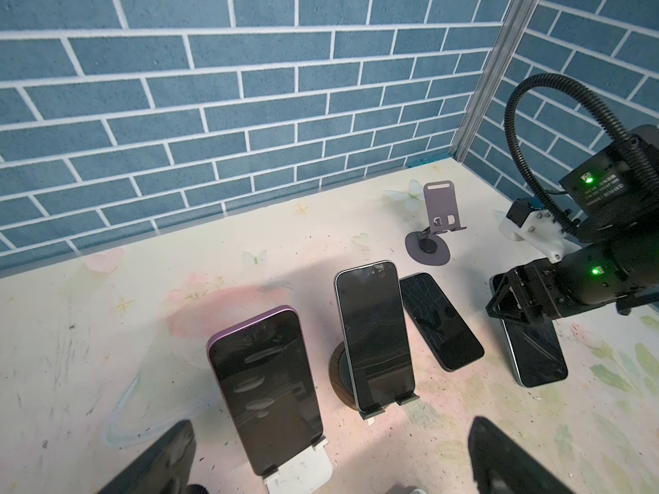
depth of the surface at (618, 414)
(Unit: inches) About 13.8 in from the camera.
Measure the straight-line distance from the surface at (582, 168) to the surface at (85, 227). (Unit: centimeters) About 64.7 cm.
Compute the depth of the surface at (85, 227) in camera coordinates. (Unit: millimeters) Roughly 446 mm from the viewpoint.
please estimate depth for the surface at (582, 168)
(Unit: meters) That's 0.252 m.
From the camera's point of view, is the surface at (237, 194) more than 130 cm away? No
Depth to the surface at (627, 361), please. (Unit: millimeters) About 402 mm.
